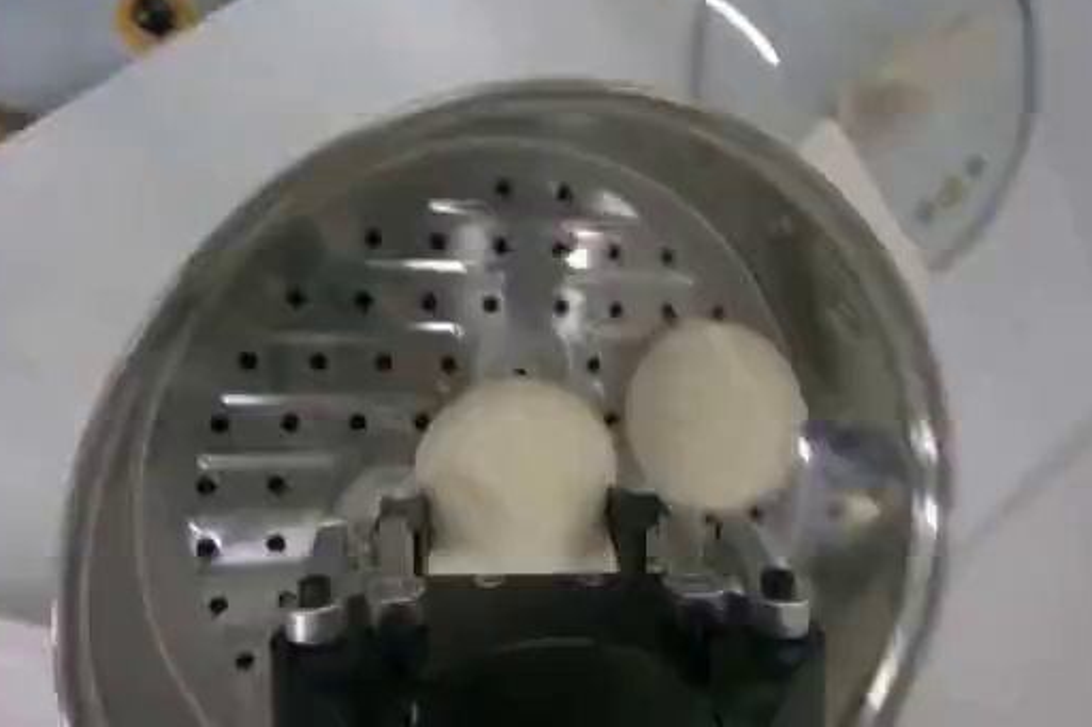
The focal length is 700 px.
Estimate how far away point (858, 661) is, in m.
0.265
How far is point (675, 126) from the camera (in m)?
0.215
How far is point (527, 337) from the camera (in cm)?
27.9
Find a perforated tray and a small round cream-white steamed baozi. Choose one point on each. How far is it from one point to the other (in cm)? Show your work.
Perforated tray: at (316, 399), depth ≈ 25.7 cm
Small round cream-white steamed baozi: at (517, 467), depth ≈ 18.1 cm
Difference across the image ≈ 7.2 cm
Depth difference = 25.7 - 18.1 = 7.6 cm
Straight-line distance = √(difference across the image² + depth difference²) = √(7.2² + 7.6²) = 10.5 cm
